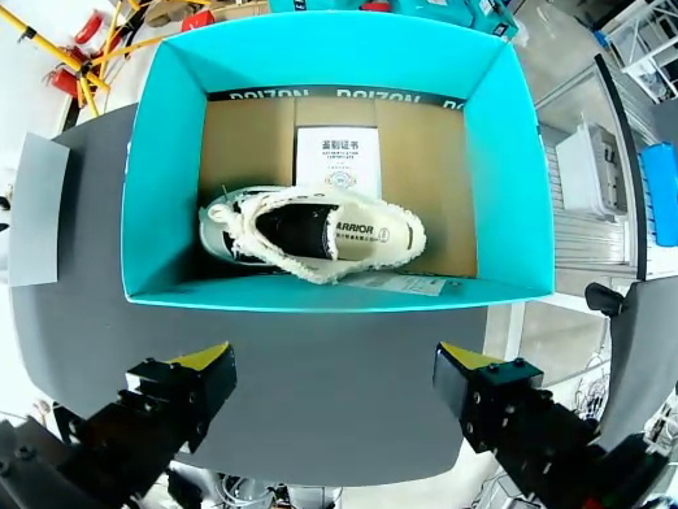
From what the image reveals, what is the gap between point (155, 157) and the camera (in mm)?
229

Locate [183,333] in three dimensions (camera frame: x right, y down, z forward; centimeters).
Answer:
(-23.0, 11.7, 34.7)

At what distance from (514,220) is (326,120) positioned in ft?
0.891

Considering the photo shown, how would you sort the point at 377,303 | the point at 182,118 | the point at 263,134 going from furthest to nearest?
the point at 263,134 → the point at 182,118 → the point at 377,303

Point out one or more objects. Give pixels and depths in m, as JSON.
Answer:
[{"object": "teal shoebox", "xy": [153, 178], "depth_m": 0.232}, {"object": "white paper card", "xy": [339, 159], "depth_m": 0.346}]

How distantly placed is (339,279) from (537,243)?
20.9 centimetres

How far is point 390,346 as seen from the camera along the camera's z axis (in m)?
0.353

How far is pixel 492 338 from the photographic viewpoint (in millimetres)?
1176

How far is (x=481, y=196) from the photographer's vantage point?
0.324m

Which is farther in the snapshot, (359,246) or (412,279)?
(359,246)

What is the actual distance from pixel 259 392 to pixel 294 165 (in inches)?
12.78

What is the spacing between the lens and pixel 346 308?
7.55 inches

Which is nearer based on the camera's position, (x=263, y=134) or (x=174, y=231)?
(x=174, y=231)

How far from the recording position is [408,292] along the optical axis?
226 millimetres

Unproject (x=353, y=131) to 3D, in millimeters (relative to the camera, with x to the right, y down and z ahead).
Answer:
(20, -166, 344)

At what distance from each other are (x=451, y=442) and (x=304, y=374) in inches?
11.37

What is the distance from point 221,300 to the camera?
20.5cm

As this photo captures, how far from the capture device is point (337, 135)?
1.130 feet
